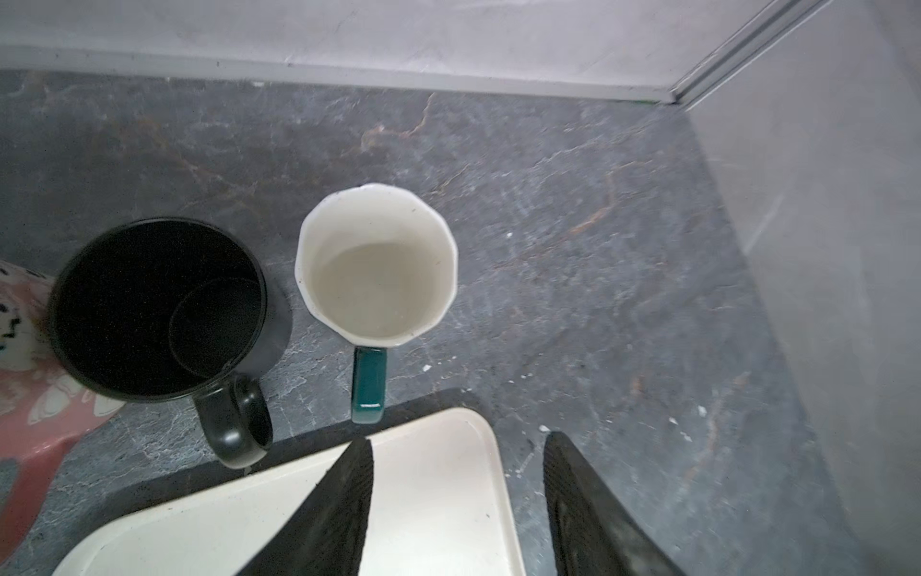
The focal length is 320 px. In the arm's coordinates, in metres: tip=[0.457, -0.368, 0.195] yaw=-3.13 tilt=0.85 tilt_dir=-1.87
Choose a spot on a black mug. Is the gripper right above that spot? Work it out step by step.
Black mug: pixel (171, 315)
Going straight down, the gripper lands at: (383, 418)
Gap right in the picture ≈ -0.146 m
Gap up in the picture ≈ 0.066 m
Picture right, in the arm's axes = (cos(yaw), sin(yaw)) = (cos(-3.13), sin(-3.13)) = (-1.000, -0.012)
Picture up, in the arm's axes = (-sin(yaw), cos(yaw)) = (0.012, -1.000)
Move = gap right × picture right + gap up × picture up = -0.146 × (-1.000, -0.012) + 0.066 × (0.012, -1.000) = (0.147, -0.064) m
New position = tip + move = (0.457, -0.368) + (0.147, -0.064) = (0.604, -0.432) m
Distance to move = √(0.147² + (-0.064)²) = 0.160 m
Lined up (within 0.02 m)? 0.160 ≥ 0.02, so no
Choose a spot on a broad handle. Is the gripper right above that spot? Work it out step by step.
Broad handle: pixel (231, 406)
Going straight down, the gripper lands at: (383, 418)
Gap right in the picture ≈ -0.085 m
Gap up in the picture ≈ 0.012 m
Picture right, in the arm's axes = (cos(yaw), sin(yaw)) = (cos(-3.13), sin(-3.13)) = (-1.000, -0.012)
Picture up, in the arm's axes = (-sin(yaw), cos(yaw)) = (0.012, -1.000)
Move = gap right × picture right + gap up × picture up = -0.085 × (-1.000, -0.012) + 0.012 × (0.012, -1.000) = (0.085, -0.011) m
New position = tip + move = (0.457, -0.368) + (0.085, -0.011) = (0.542, -0.379) m
Distance to move = √(0.085² + (-0.011)²) = 0.086 m
Lined up (within 0.02 m)? 0.086 ≥ 0.02, so no
